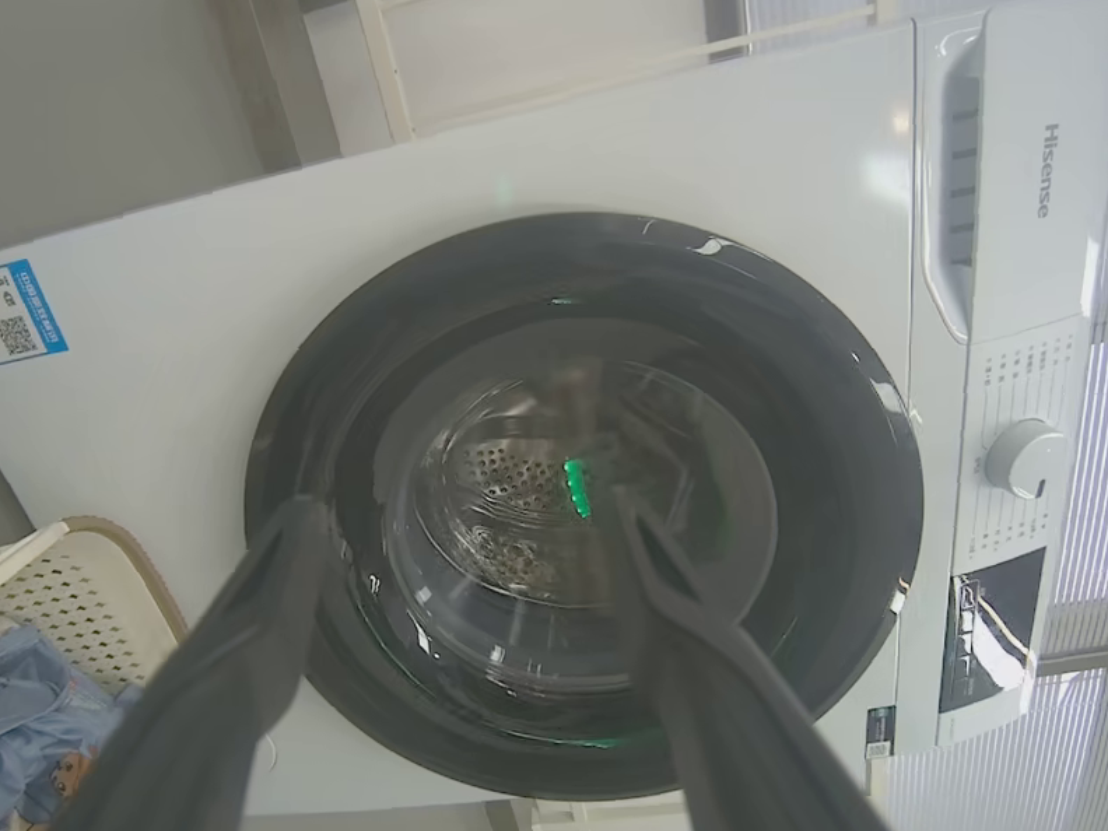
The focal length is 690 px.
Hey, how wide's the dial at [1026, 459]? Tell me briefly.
4.5 cm
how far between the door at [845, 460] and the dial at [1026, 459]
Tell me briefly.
Roughly 12.6 cm.
